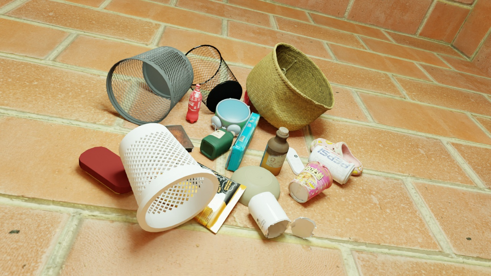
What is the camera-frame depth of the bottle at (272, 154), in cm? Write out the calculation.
Opposite edges: (285, 127), (269, 170)
Actual size across the line of sight ≈ 14.0 cm
Size in the image = √((285 - 269)² + (170 - 127)²) = 46 px
Focal length ≈ 350 px
Depth = focal length · actual size / size in the image = 350 · 14.0 / 46 = 106.5 cm
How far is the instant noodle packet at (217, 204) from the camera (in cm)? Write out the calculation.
Opposite edges: (226, 176), (201, 224)
Actual size across the line of sight ≈ 14.3 cm
Size in the image = √((226 - 201)² + (224 - 176)²) = 54 px
Depth = focal length · actual size / size in the image = 350 · 14.3 / 54 = 92.7 cm
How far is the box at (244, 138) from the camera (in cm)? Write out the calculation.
Opposite edges: (255, 113), (229, 170)
Actual size across the line of sight ≈ 20.1 cm
Size in the image = √((255 - 229)² + (170 - 113)²) = 63 px
Depth = focal length · actual size / size in the image = 350 · 20.1 / 63 = 111.7 cm
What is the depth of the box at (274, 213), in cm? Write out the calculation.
Opposite edges: (252, 196), (311, 236)
Actual size across the line of sight ≈ 18.2 cm
Size in the image = √((311 - 252)² + (236 - 196)²) = 71 px
Depth = focal length · actual size / size in the image = 350 · 18.2 / 71 = 89.7 cm
